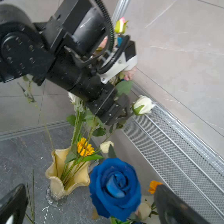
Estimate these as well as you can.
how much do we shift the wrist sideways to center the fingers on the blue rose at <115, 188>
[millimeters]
27 mm to the right
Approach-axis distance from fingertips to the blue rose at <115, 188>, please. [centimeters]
4.5 cm
